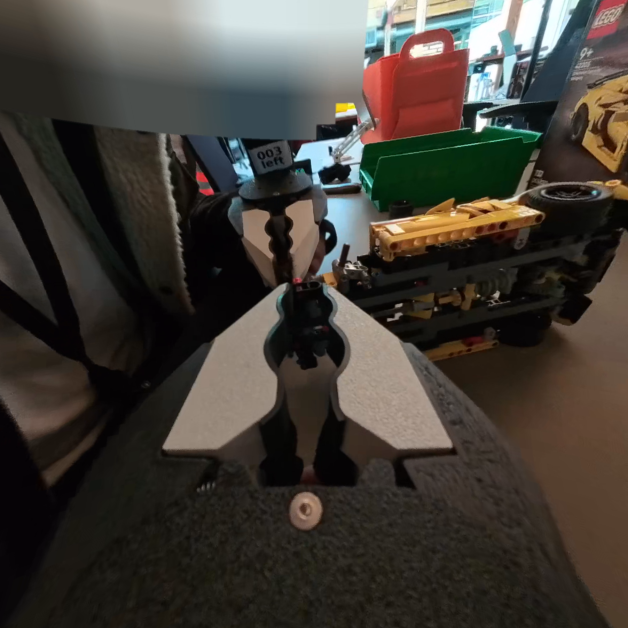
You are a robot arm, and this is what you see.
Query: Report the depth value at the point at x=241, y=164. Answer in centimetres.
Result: 193.1 cm
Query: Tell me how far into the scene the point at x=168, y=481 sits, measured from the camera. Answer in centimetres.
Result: 5.7 cm
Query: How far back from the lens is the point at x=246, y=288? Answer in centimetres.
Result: 35.9 cm
